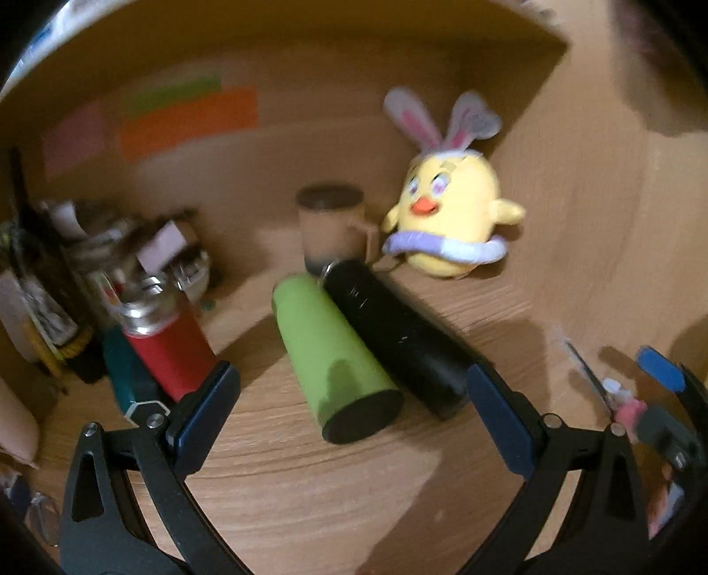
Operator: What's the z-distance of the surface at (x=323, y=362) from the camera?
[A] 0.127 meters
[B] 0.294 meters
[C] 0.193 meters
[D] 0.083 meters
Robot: [C] 0.193 meters
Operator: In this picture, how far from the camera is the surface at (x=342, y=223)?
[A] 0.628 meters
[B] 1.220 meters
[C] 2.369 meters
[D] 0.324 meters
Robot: [D] 0.324 meters
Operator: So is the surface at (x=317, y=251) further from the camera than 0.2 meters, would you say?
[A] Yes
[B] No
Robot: [A] Yes
